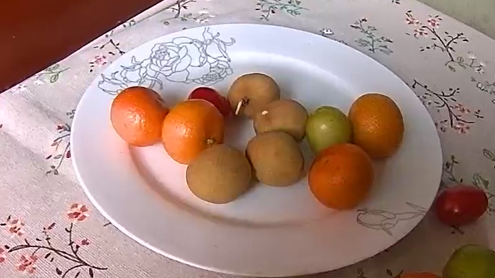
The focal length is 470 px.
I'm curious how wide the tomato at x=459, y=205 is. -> My estimate is 21 mm.
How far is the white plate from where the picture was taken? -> 212 mm, roughly.
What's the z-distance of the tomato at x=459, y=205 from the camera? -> 227 mm from the camera.
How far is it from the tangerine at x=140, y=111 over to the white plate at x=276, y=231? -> Somewhere around 89 mm.
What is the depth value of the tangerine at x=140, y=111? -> About 223 mm from the camera.
